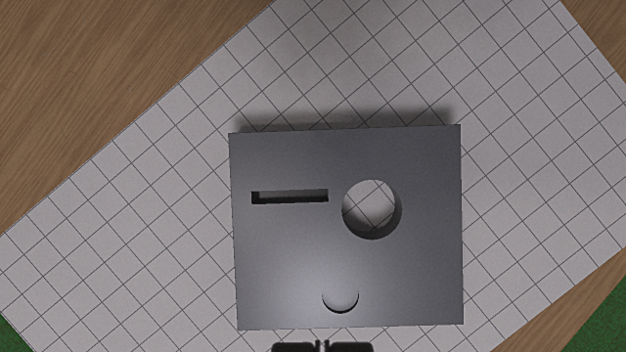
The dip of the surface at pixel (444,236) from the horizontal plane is 0°.
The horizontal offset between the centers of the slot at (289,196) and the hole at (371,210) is 55 millimetres.
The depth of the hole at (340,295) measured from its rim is 5 millimetres.
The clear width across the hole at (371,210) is 40 millimetres.
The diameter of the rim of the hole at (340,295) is 25 millimetres.
